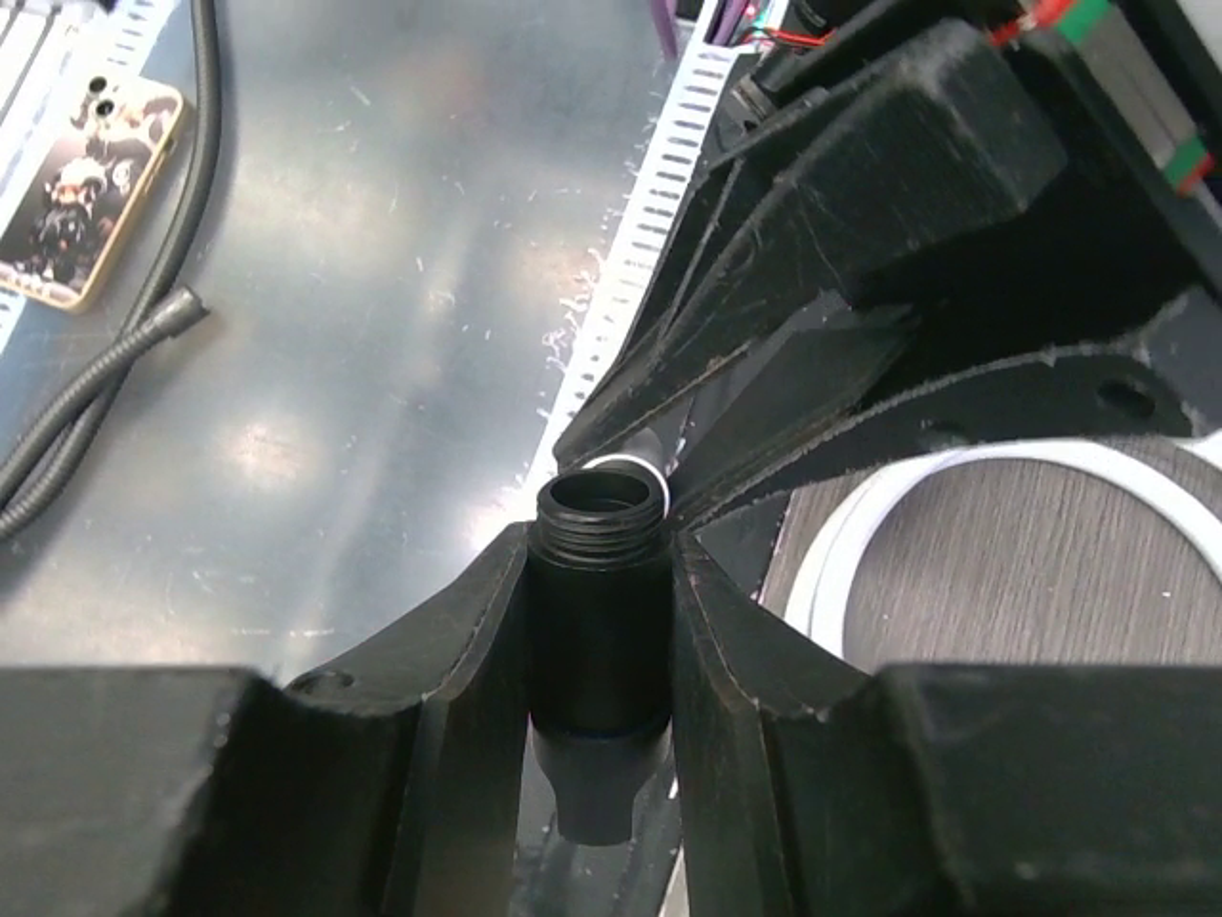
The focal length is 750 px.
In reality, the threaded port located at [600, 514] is 2 cm wide.
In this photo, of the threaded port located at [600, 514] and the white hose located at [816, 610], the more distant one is the white hose.
